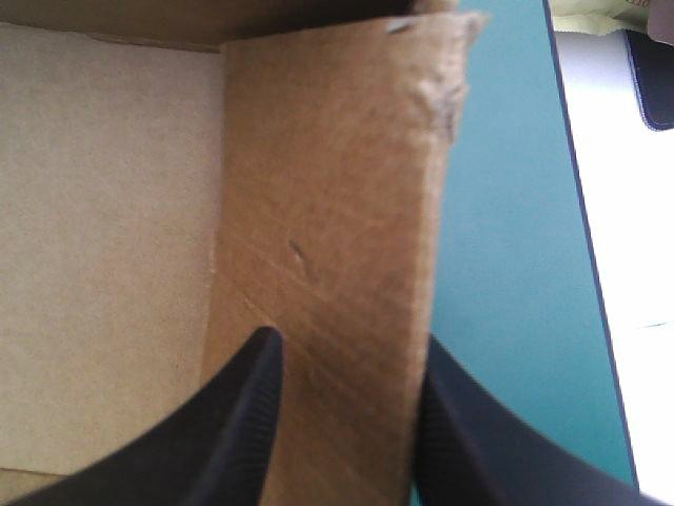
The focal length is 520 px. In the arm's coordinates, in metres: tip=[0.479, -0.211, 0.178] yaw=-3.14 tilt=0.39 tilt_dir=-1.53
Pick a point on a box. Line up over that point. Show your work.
Box: at (181, 102)
Spot straight below the gripper: (341, 309)
Error right in the picture ≈ -0.070 m
Error up in the picture ≈ 0.086 m
Picture right, in the arm's axes = (cos(yaw), sin(yaw)) = (cos(-3.14), sin(-3.14)) = (-1.000, -0.002)
Picture up, in the arm's axes = (-sin(yaw), cos(yaw)) = (0.002, -1.000)
Move = error right × picture right + error up × picture up = -0.070 × (-1.000, -0.002) + 0.086 × (0.002, -1.000) = (0.070, -0.086) m
Goal = tip + move = (0.479, -0.211) + (0.070, -0.086) = (0.549, -0.297) m
Length of the move = √(0.070² + (-0.086)²) = 0.111 m
Already lined up (within 0.02 m)? 0.111 ≥ 0.02, so no
